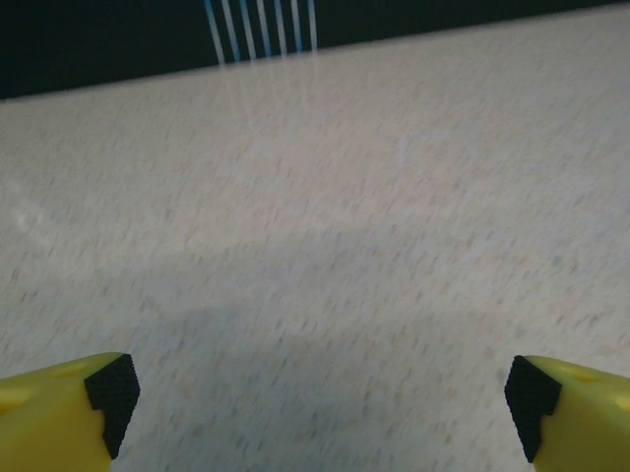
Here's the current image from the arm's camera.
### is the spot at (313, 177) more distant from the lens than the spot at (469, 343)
yes

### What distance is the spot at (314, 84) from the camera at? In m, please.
~0.398 m

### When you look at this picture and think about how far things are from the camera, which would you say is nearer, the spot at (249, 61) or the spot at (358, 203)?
the spot at (358, 203)

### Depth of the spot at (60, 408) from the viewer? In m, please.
~0.068 m

